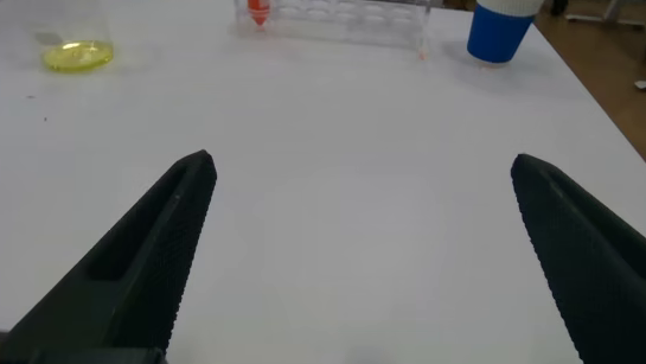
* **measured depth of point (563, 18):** 258.9 cm
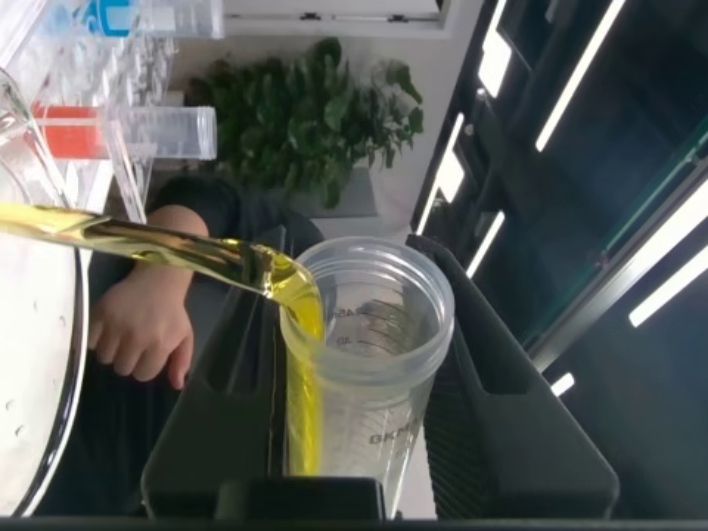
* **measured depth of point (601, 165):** 393.8 cm
